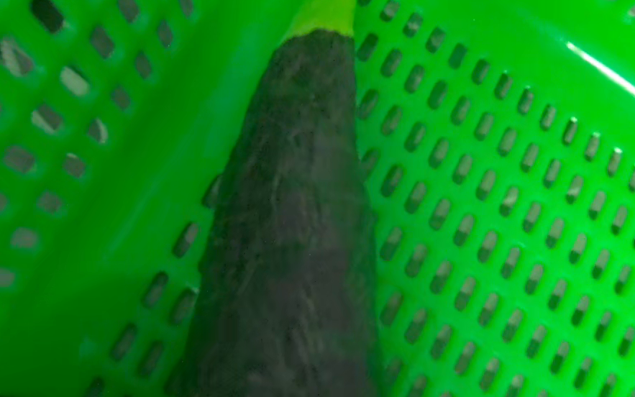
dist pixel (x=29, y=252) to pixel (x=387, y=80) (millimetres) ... 83
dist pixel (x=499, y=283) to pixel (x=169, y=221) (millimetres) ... 76
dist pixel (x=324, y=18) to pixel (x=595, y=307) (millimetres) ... 90
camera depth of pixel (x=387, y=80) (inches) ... 5
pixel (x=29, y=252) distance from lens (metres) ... 0.09
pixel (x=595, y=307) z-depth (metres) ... 0.12
